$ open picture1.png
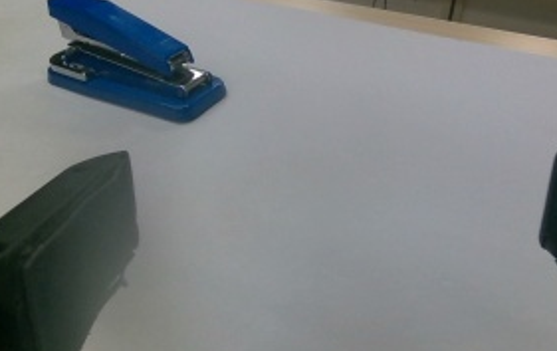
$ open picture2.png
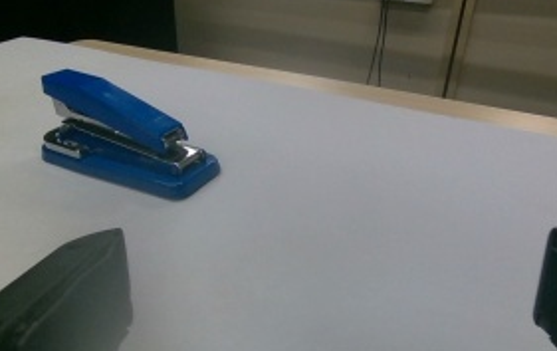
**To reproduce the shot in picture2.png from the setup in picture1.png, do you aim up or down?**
up

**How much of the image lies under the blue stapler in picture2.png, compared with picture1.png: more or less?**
less

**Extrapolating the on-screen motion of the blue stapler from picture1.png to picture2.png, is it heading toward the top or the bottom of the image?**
the bottom

